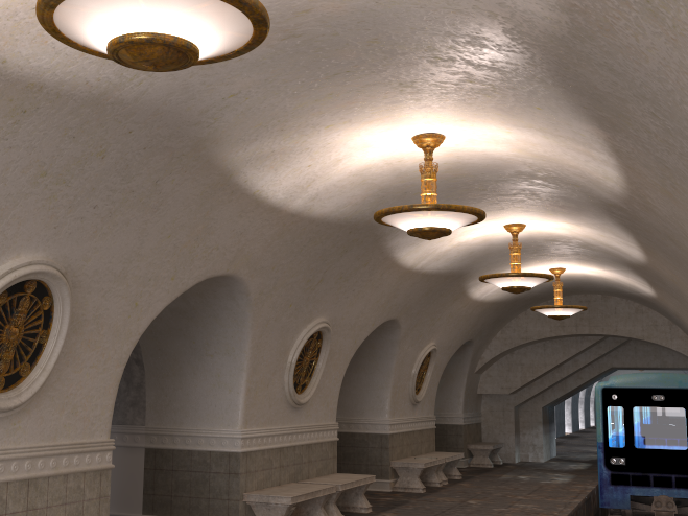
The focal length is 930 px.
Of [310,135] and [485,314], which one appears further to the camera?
[485,314]

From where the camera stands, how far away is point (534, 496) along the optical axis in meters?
16.0

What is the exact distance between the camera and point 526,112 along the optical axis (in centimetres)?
726

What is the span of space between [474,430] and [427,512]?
32.2ft

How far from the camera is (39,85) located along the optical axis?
219 inches

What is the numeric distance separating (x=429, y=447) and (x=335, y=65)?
1348 cm

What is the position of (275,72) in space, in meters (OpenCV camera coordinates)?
(-0.50, -1.33, 6.61)

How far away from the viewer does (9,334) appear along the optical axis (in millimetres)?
6746

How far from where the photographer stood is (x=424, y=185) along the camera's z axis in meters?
8.46

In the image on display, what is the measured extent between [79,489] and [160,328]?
3.35 meters

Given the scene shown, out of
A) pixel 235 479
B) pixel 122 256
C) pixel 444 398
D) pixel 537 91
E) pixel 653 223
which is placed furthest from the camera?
pixel 444 398

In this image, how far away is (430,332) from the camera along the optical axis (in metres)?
17.5

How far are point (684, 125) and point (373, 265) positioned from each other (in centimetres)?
765

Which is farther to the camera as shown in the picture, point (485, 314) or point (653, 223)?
point (485, 314)

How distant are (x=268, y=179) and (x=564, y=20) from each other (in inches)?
164

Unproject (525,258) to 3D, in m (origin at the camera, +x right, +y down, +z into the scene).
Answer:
(3.09, 0.00, 16.11)

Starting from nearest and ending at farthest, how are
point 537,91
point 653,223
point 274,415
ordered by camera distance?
point 537,91, point 653,223, point 274,415

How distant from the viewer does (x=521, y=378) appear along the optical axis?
23.1 meters

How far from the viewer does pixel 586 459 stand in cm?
2576

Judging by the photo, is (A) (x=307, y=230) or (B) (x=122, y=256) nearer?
(B) (x=122, y=256)

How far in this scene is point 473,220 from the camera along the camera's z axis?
8.44 meters

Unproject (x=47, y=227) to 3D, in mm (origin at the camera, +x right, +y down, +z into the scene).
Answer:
(-2177, -225, 6662)

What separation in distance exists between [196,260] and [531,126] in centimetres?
331
